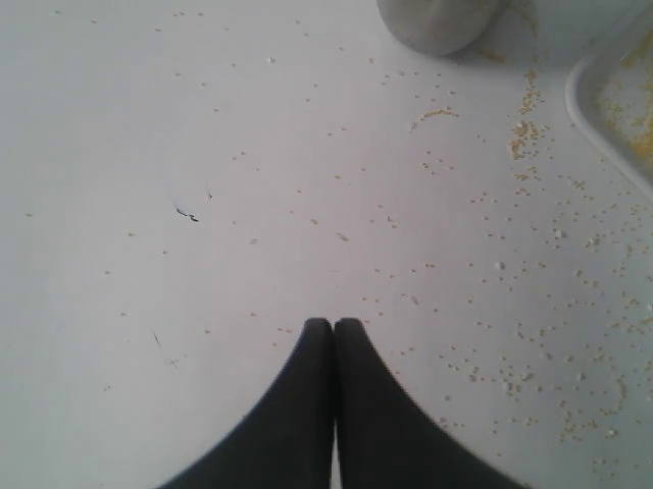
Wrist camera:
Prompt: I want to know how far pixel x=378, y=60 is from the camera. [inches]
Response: Maybe 12.2 inches.

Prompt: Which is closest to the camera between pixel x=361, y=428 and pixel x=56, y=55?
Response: pixel x=361, y=428

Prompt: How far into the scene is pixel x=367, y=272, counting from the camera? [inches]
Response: 11.3 inches from the camera.

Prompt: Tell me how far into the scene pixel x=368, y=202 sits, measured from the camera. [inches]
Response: Looks like 11.6 inches.

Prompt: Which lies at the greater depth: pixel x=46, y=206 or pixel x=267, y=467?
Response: pixel x=46, y=206

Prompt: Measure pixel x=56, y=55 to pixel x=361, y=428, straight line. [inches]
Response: It's about 12.1 inches.

